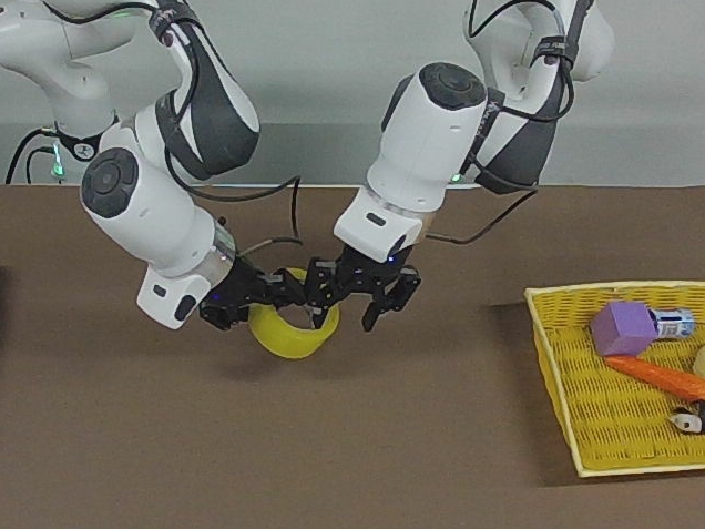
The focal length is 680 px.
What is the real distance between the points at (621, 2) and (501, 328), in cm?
107.8
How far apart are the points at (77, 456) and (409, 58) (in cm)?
133.8
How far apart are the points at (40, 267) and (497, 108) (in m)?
0.762
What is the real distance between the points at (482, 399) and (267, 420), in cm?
31.5
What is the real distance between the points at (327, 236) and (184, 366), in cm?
34.8
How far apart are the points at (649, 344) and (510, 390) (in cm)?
21.2
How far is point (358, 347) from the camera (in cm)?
104.4
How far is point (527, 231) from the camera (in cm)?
117.7
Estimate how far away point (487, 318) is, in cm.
107.6
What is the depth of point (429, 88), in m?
0.649
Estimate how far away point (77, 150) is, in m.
1.296
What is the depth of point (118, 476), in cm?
91.6
